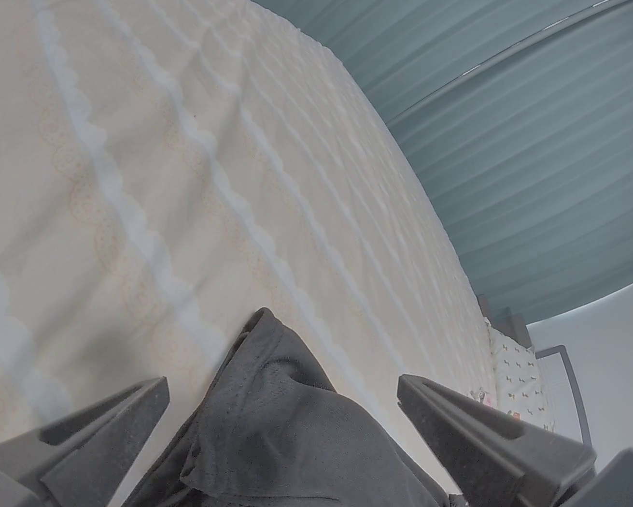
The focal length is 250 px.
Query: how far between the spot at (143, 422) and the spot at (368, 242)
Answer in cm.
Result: 30.5 centimeters
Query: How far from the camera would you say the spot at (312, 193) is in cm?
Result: 26.3 centimeters
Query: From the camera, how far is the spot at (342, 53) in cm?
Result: 124.4 centimeters
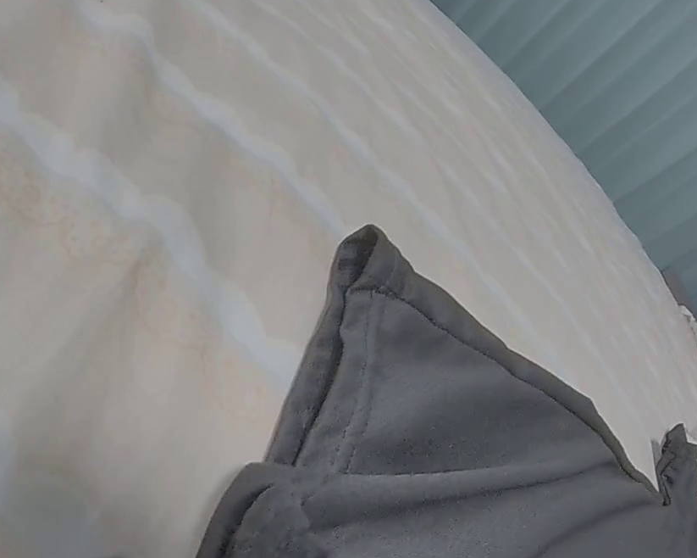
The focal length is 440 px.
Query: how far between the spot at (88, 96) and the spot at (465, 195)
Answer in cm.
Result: 25.7 centimeters
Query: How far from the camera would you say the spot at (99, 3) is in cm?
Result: 16.8 centimeters
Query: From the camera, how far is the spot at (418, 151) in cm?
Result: 30.9 centimeters
